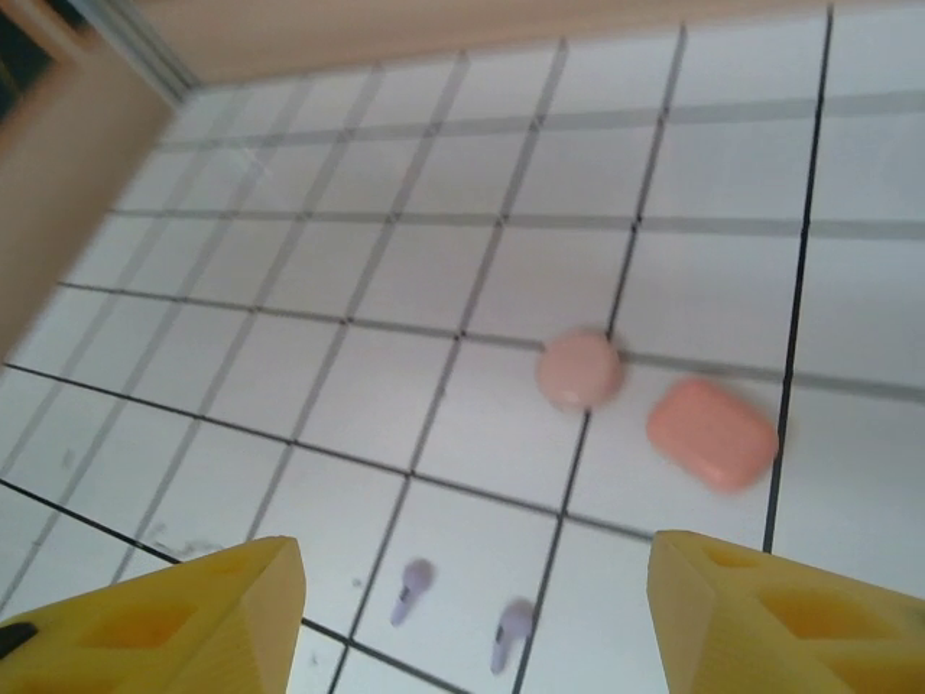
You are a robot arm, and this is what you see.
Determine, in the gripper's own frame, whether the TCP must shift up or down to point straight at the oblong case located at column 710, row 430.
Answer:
down
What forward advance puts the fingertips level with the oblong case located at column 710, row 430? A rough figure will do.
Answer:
~0.17 metres
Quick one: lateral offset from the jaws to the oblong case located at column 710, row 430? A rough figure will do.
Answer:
0.12 metres right
